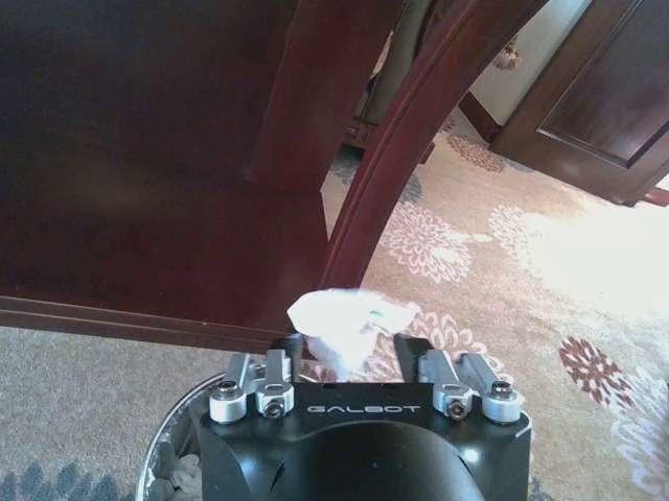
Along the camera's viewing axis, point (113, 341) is 59 cm out.
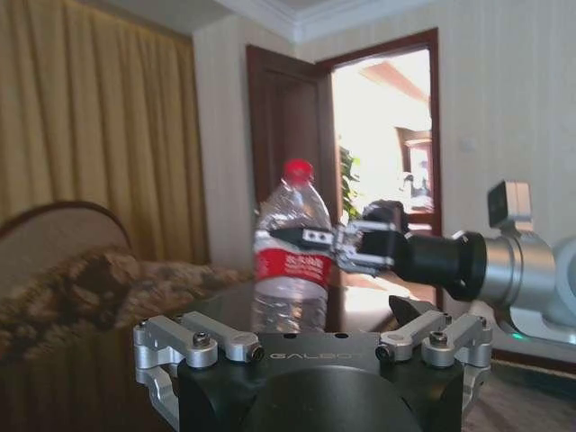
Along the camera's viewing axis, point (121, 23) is 255 cm out.
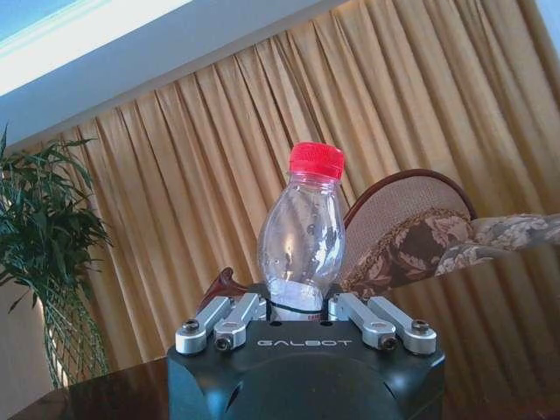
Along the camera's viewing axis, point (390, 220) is 175 cm out.
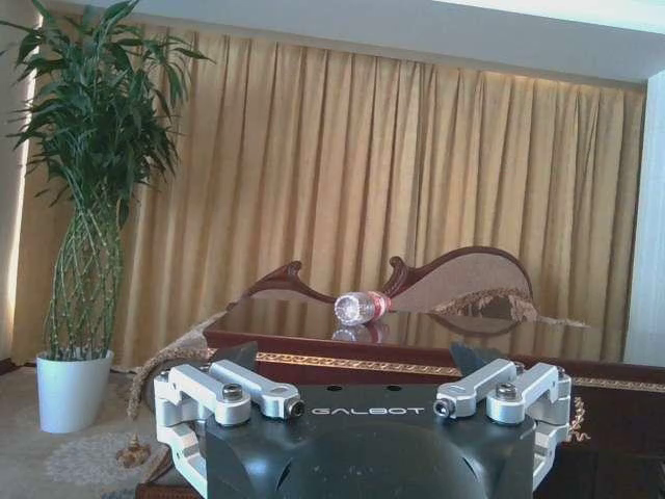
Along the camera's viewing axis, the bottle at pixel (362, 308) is 76 cm out.
